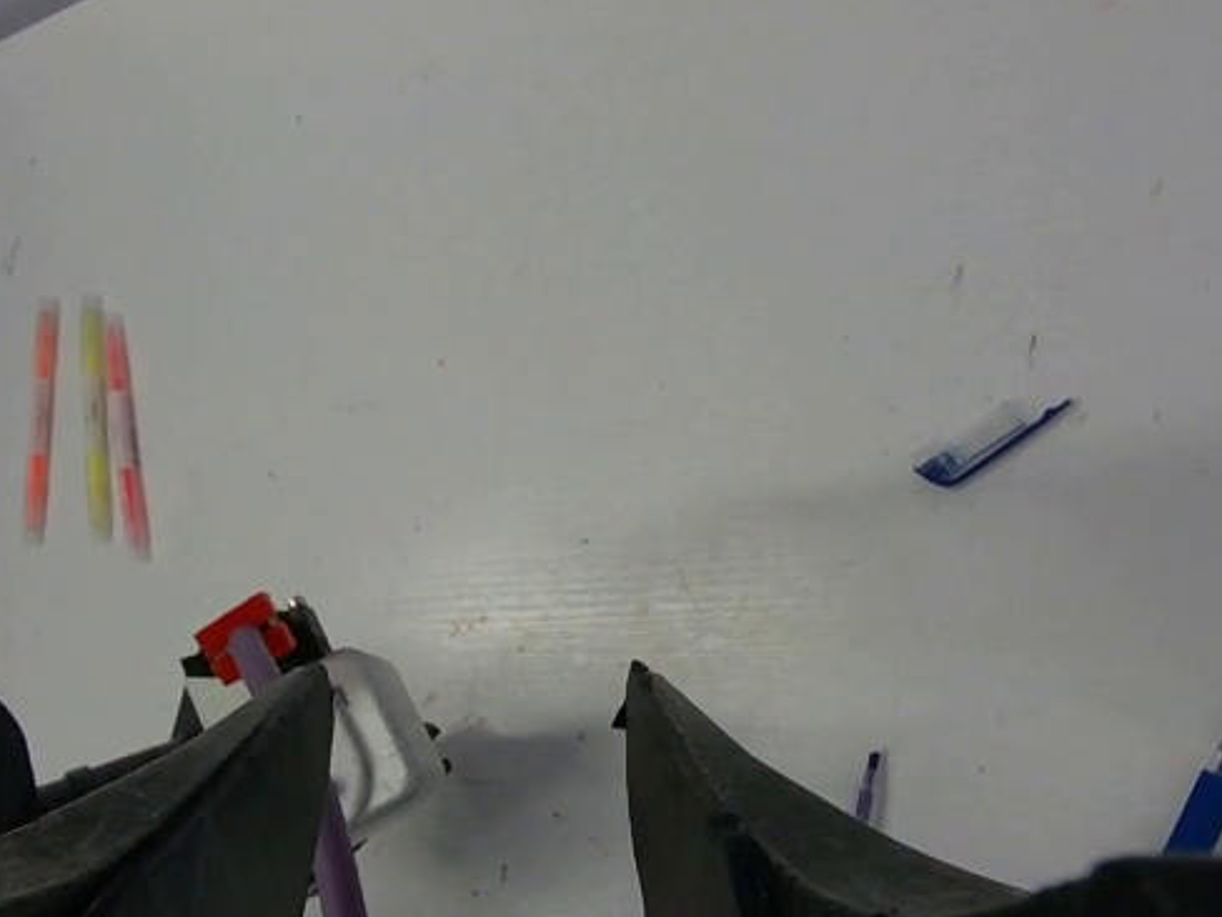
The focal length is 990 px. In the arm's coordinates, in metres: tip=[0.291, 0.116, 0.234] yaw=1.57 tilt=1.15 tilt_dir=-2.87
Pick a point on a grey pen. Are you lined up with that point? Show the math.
Grey pen: at (870, 795)
Going straight down, the gripper lands at: (836, 737)
Error right in the picture ≈ 0.010 m
Error up in the picture ≈ -0.020 m
Picture right, in the arm's axes = (cos(yaw), sin(yaw)) = (cos(1.57), sin(1.57)) = (0.001, 1.000)
Picture up, in the arm's axes = (-sin(yaw), cos(yaw)) = (-1.000, 0.001)
Move = error right * picture right + error up * picture up = 0.010 * (0.001, 1.000) + (-0.020) * (-1.000, 0.001) = (0.020, 0.010) m
New position = tip + move = (0.291, 0.116) + (0.020, 0.010) = (0.311, 0.126) m
Distance to move = sqrt(0.020^2 + 0.010^2) = 0.022 m
Lined up (within 0.02 m)? 0.022 >= 0.02, so no
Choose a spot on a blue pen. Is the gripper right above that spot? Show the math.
Blue pen: at (1215, 795)
Going straight down, the gripper lands at: (836, 737)
Error right in the picture ≈ 0.106 m
Error up in the picture ≈ -0.019 m
Picture right, in the arm's axes = (cos(yaw), sin(yaw)) = (cos(1.57), sin(1.57)) = (0.001, 1.000)
Picture up, in the arm's axes = (-sin(yaw), cos(yaw)) = (-1.000, 0.001)
Move = error right * picture right + error up * picture up = 0.106 * (0.001, 1.000) + (-0.019) * (-1.000, 0.001) = (0.019, 0.106) m
New position = tip + move = (0.291, 0.116) + (0.019, 0.106) = (0.310, 0.222) m
Distance to move = sqrt(0.019^2 + 0.106^2) = 0.108 m
Lined up (within 0.02 m)? 0.108 >= 0.02, so no
